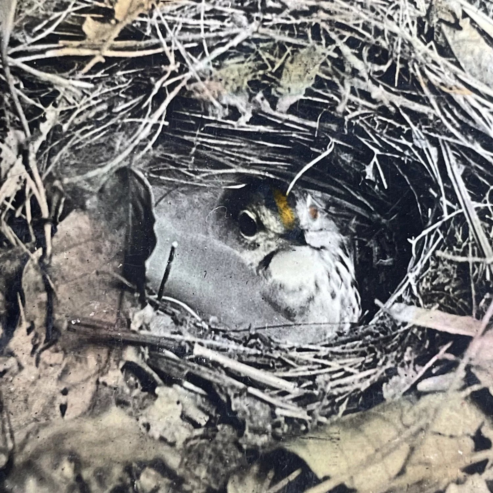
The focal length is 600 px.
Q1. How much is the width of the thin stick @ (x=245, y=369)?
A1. 0.4 centimeters.

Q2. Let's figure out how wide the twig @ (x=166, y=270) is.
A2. 0.2 centimeters.

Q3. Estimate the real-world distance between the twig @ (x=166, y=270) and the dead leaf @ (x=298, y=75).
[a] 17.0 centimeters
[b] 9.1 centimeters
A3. b

